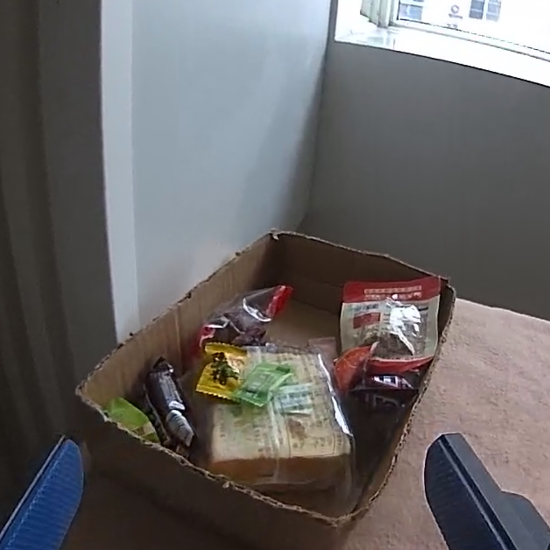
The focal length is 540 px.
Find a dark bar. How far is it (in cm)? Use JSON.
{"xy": [170, 407], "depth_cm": 30.3}
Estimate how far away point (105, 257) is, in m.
0.309
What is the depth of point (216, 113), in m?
0.437
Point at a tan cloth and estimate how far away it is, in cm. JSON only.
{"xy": [527, 416], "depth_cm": 36.7}
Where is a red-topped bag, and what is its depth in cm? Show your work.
Location: (391, 320)
Opposite edges: (339, 322), (437, 325)
Apparent size = sqrt((437 - 339)^2 + (325 - 322)^2) = 98 px
Actual size: about 7.1 cm
Depth = focal length * actual size / apparent size = 540 * 7.1 / 98 = 39.1 cm
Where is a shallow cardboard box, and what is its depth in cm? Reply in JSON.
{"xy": [291, 525], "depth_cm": 23.3}
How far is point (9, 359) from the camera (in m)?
0.404
